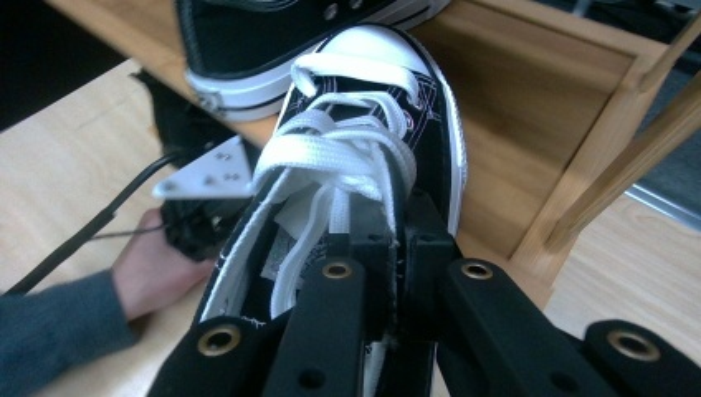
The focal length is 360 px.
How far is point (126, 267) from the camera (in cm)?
30.7
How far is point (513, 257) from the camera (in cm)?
16.9
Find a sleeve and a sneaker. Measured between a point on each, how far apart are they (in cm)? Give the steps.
Sleeve: pixel (65, 326), depth ≈ 27.8 cm
Sneaker: pixel (247, 37), depth ≈ 18.7 cm
Difference across the image ≈ 24.9 cm
Depth difference = 27.8 - 18.7 = 9.1 cm
Straight-line distance = √(difference across the image² + depth difference²) = √(24.9² + 9.1²) = 26.5 cm
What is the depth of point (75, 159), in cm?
46.8
